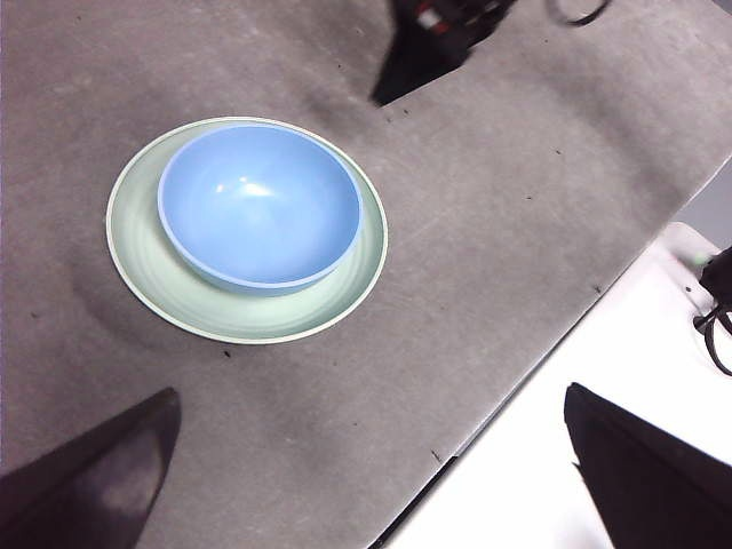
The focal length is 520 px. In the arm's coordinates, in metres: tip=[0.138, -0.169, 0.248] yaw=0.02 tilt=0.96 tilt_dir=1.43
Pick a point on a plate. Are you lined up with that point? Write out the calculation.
Plate: pixel (142, 268)
Going straight down, the gripper lands at: (296, 534)
Offset right in the picture ≈ -0.119 m
Offset up in the picture ≈ 0.160 m
Picture right, in the arm's axes = (cos(yaw), sin(yaw)) = (cos(0.02), sin(0.02)) = (1.000, 0.020)
Picture up, in the arm's axes = (-sin(yaw), cos(yaw)) = (-0.020, 1.000)
Move = offset right × picture right + offset up × picture up = -0.119 × (1.000, 0.020) + 0.160 × (-0.020, 1.000) = (-0.122, 0.158) m
Goal = tip + move = (0.138, -0.169) + (-0.122, 0.158) = (0.016, -0.011) m
Length of the move = √((-0.122)² + 0.158²) = 0.200 m
Lined up (within 0.02 m)? 0.200 ≥ 0.02, so no
